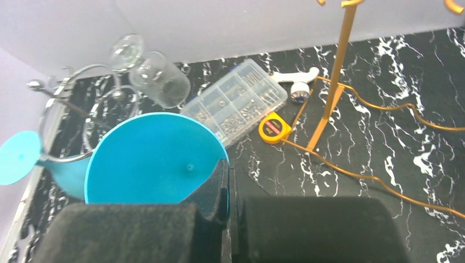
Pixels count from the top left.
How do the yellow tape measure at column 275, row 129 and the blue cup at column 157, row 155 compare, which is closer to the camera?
blue cup
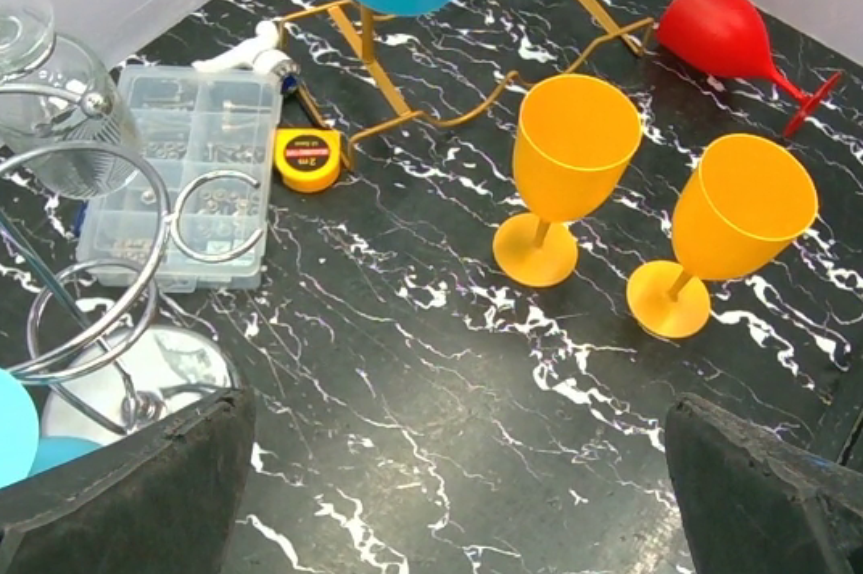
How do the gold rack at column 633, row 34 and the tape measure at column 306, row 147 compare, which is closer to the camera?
tape measure
